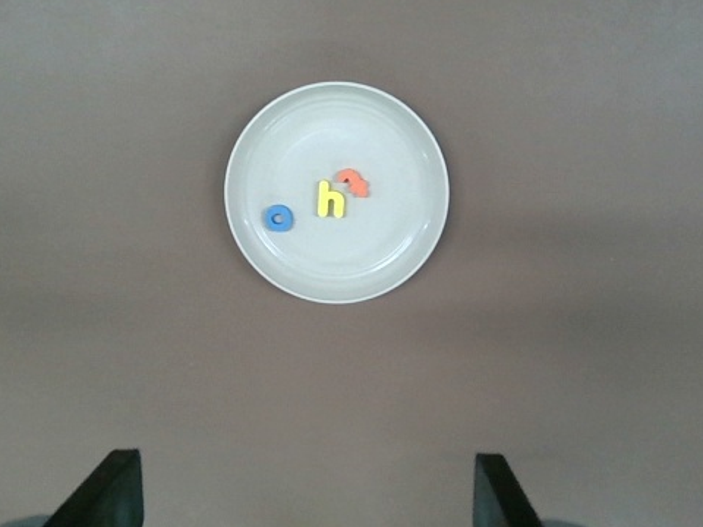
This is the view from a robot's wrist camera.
Query: Could you estimate how far the cream-beige round plate near (393, 249) is from the camera?
A: 114.7 cm B: 53.5 cm
Result: B
Query: What's the z-distance of pixel (73, 477) from the camera?
A: 35.1 cm B: 61.8 cm C: 19.9 cm D: 11.3 cm
Result: B
Query: What distance is pixel (207, 483) from the camera at?
A: 62.0 cm B: 117.6 cm
Result: A
Query: How far back from the lens is pixel (5, 151)?
A: 73.0 cm B: 51.4 cm
Result: B
